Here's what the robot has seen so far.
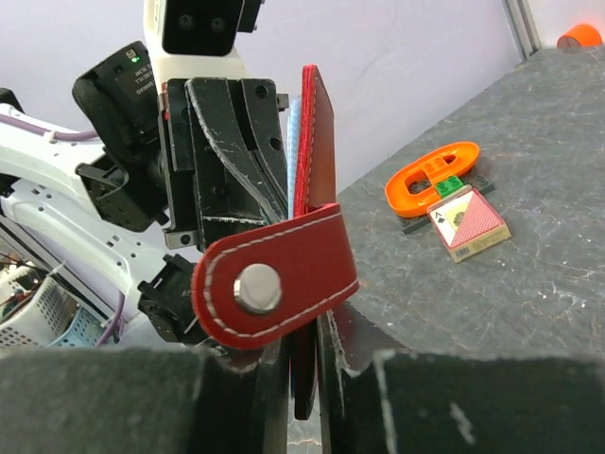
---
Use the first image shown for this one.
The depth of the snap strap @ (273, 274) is 81 mm.
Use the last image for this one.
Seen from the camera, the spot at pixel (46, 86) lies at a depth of 666 mm.
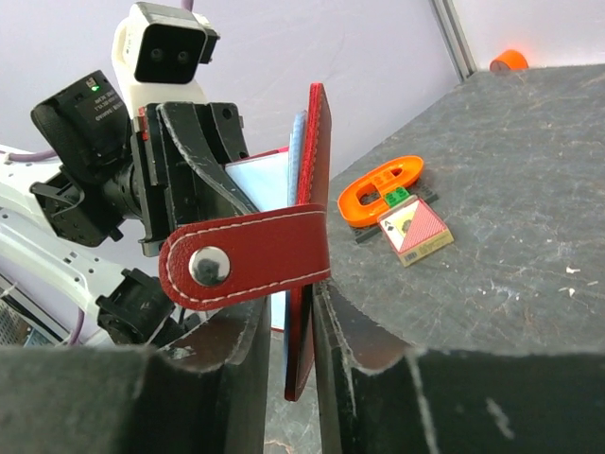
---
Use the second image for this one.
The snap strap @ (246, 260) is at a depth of 102 mm.
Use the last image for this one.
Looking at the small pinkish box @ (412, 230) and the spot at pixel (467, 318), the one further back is the small pinkish box @ (412, 230).
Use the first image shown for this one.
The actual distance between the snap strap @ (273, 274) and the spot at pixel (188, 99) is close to 169 mm.
